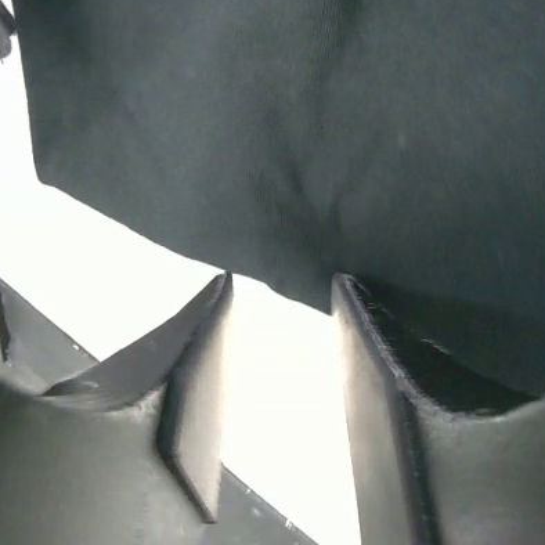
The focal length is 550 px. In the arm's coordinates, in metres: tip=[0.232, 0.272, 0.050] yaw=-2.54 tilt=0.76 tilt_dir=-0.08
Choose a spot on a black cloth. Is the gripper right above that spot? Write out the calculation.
Black cloth: pixel (437, 91)
Where the gripper would land: (334, 250)
Offset right in the image ≈ 0.030 m
Offset up in the image ≈ 0.054 m
Image right, in the arm's axes = (cos(yaw), sin(yaw)) = (cos(-2.54), sin(-2.54)) = (-0.824, -0.566)
Image up, in the arm's axes = (-sin(yaw), cos(yaw)) = (0.566, -0.824)
Move = offset right * image right + offset up * image up = 0.030 * (-0.824, -0.566) + 0.054 * (0.566, -0.824) = (0.006, -0.061) m
Target = tip + move = (0.232, 0.272) + (0.006, -0.061) = (0.238, 0.211) m
Distance to move = sqrt(0.006^2 + (-0.061)^2) = 0.061 m
Lined up (within 0.02 m)? 0.061 >= 0.02, so no
